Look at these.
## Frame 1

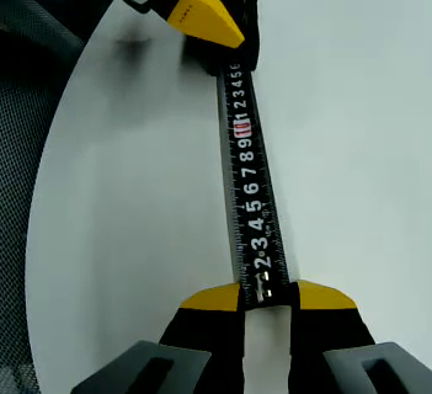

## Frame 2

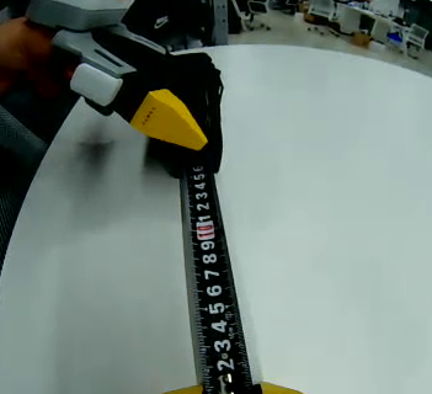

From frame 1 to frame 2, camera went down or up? up
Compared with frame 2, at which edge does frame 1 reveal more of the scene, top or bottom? bottom
